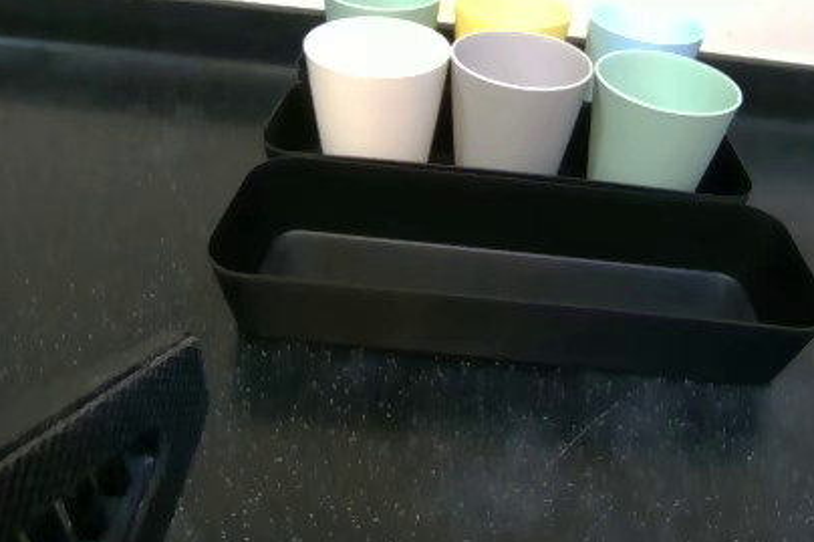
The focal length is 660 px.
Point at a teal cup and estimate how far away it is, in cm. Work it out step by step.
Pixel: (641, 138)
Edge pixels: (592, 111), (726, 127)
Span in pixels = sqrt((726 - 592)^2 + (127 - 111)^2) = 135 px
True span ≈ 6.6 cm
Depth = focal length * true span / span in pixels = 660 * 6.6 / 135 = 32.3 cm
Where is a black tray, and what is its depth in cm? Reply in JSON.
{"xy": [418, 258], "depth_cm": 33.1}
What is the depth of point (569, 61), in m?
0.355
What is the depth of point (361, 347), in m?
0.282
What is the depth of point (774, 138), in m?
0.486
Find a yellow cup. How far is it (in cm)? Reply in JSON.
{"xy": [492, 9], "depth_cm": 41.8}
